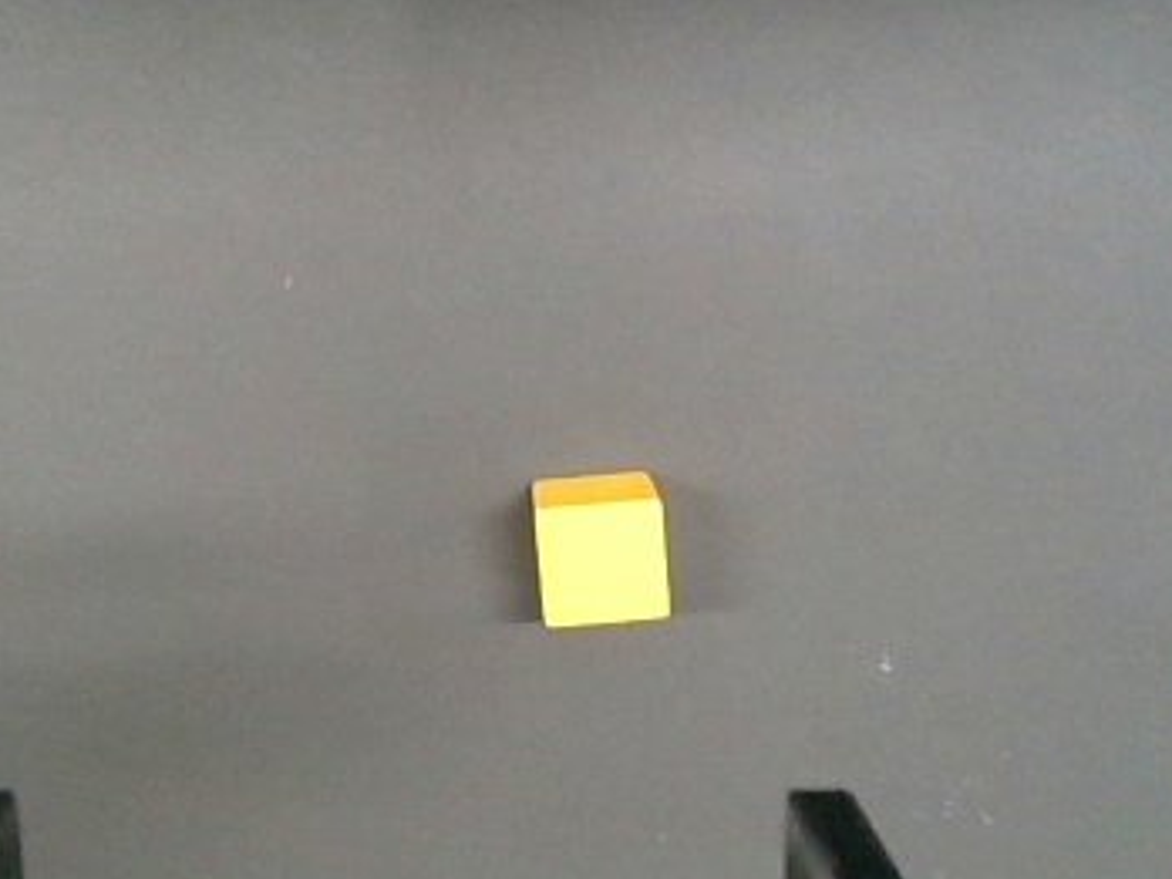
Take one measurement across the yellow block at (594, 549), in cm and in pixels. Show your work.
Real span ≈ 4.9 cm
Endpoints: (540, 554), (664, 544)
Span in pixels = sqrt((664 - 540)^2 + (554 - 544)^2) = 124 px
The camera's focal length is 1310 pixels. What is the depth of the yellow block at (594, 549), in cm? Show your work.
Depth = focal length * real span / span in pixels = 1310 * 4.9 / 124 = 51.8 cm
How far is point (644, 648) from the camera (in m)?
0.57
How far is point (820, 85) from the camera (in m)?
0.54
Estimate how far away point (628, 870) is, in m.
0.59
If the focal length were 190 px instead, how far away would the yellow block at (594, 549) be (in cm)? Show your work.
Depth = focal length * real span / span in pixels = 190 * 4.9 / 124 = 7.5 cm
